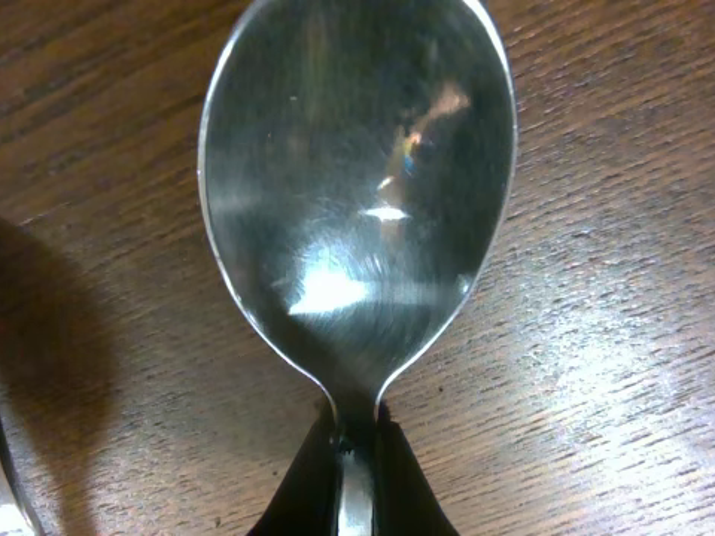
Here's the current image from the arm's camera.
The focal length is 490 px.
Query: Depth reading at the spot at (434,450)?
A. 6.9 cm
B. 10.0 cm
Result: B.
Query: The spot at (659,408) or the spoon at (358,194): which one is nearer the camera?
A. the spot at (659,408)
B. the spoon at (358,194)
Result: B.
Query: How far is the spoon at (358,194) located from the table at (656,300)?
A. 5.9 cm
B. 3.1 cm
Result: A.
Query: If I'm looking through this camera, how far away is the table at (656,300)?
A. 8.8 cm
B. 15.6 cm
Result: A.
